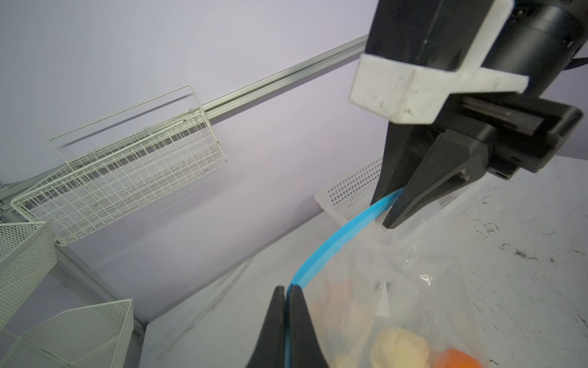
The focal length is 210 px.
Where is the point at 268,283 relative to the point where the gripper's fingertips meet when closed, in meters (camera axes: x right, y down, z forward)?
(-0.050, 0.188, 0.422)

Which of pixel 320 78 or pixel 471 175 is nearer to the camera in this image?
pixel 471 175

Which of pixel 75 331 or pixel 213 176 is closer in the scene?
pixel 75 331

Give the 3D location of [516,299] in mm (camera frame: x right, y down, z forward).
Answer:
(367, 178, 332)

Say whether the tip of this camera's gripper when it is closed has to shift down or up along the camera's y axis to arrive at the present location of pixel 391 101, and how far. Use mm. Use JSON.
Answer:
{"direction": "up", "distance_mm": 81}

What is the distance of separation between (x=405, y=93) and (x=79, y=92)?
530 millimetres

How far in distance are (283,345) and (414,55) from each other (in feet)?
0.327

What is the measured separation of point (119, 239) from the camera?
0.486 meters

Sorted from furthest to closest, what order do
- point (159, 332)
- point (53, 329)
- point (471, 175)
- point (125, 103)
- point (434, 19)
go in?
point (159, 332) → point (125, 103) → point (53, 329) → point (471, 175) → point (434, 19)

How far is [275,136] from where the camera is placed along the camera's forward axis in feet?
1.805

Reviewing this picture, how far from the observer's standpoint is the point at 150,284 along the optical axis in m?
0.547

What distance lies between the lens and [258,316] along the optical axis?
454mm

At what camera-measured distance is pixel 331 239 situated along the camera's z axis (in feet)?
0.418

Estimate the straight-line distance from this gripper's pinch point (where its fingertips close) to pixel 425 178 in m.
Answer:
0.114

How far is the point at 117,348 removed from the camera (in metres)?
0.287

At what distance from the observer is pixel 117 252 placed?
494 millimetres

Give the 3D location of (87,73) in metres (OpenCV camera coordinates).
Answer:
(-0.359, -0.180, 0.369)

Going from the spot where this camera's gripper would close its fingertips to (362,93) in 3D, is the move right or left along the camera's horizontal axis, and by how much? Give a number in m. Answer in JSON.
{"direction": "right", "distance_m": 0.034}

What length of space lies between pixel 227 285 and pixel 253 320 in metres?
0.136

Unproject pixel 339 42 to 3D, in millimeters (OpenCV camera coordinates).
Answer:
(132, -332, 531)

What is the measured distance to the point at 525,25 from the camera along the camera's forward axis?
0.368ft

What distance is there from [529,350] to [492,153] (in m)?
0.338

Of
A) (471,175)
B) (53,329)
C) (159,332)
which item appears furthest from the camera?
(159,332)

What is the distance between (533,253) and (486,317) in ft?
0.526

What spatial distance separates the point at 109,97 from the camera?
1.288ft

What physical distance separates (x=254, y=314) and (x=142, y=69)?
0.524m

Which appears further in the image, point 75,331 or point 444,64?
point 75,331
